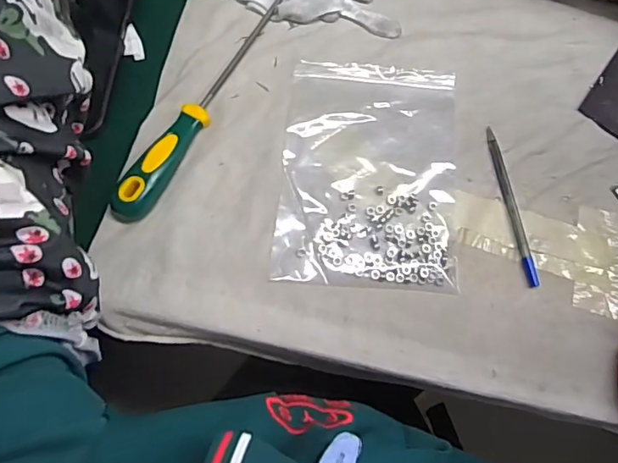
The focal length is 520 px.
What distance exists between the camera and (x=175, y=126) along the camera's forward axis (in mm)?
434

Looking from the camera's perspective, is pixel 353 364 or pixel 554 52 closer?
pixel 353 364

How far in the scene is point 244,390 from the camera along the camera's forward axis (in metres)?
0.573

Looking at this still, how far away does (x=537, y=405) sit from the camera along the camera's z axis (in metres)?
0.393

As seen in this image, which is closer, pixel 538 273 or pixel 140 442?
pixel 140 442

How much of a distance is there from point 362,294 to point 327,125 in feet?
0.491

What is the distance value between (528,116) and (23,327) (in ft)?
1.387

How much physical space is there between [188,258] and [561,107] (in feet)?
1.167

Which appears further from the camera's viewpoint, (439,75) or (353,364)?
(439,75)

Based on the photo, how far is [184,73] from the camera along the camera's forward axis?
46.4cm

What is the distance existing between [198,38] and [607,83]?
0.388 metres

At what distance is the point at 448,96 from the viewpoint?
0.456 metres

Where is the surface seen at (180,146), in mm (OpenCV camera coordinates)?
(-103, -71, 429)

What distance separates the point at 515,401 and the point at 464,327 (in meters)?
0.063

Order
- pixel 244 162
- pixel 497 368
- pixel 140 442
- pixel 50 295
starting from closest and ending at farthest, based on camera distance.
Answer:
pixel 50 295, pixel 140 442, pixel 497 368, pixel 244 162

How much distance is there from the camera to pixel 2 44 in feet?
0.574

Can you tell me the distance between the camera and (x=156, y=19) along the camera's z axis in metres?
0.476

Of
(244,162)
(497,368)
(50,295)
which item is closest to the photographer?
(50,295)

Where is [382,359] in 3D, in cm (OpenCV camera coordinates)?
(5.7, 9.4, 40.5)

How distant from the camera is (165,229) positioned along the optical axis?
430 mm

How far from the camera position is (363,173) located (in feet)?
1.442

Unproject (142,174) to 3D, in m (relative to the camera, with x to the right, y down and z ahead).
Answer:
(-0.129, -0.047, 0.417)

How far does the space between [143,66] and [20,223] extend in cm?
33.9
